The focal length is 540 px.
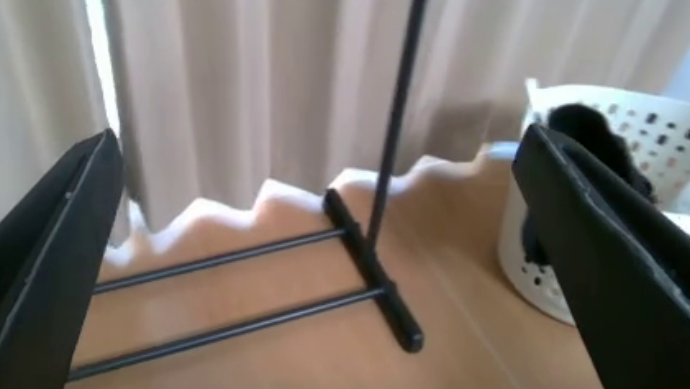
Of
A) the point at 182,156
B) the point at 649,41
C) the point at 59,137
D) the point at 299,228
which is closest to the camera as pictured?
the point at 59,137

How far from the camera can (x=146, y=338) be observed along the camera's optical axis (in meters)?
0.95

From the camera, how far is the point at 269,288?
107.0 centimetres

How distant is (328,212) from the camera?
4.056 feet

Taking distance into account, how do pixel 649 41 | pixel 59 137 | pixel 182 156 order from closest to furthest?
pixel 59 137 < pixel 182 156 < pixel 649 41

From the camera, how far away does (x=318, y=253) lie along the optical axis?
3.787 ft

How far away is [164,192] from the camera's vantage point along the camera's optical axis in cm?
104.5

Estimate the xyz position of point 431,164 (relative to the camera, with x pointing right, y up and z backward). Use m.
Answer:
(0.216, 0.077, -1.413)

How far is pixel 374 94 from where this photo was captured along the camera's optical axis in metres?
1.19

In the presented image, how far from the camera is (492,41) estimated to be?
1.18 meters

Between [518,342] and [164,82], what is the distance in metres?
0.81

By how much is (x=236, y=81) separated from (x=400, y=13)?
358 mm

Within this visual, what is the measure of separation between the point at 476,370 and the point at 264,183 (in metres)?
0.58

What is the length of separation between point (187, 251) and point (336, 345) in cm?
37.0

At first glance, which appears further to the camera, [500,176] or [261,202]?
[500,176]

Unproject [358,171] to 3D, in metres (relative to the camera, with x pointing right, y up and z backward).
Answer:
(0.027, 0.058, -1.339)

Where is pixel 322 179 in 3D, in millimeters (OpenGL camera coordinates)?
(-56, 35, -1228)

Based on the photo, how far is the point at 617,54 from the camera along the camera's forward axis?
1.39m

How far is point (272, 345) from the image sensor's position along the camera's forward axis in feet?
3.20

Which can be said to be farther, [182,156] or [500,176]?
[500,176]

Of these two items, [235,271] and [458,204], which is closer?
[235,271]

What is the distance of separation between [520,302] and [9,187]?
3.261 feet

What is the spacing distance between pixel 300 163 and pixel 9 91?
23.62 inches
